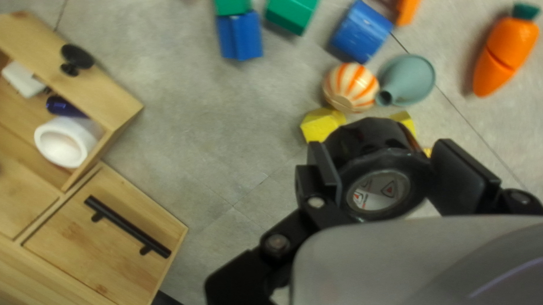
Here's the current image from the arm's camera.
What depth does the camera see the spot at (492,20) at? roughly 27.8 centimetres
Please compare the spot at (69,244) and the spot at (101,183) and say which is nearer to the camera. the spot at (69,244)
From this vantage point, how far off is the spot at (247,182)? roughly 43.3 centimetres
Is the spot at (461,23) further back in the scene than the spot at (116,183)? no
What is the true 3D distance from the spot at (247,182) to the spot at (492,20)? roughly 32.5 centimetres
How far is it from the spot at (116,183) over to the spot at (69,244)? roughly 10.9 centimetres
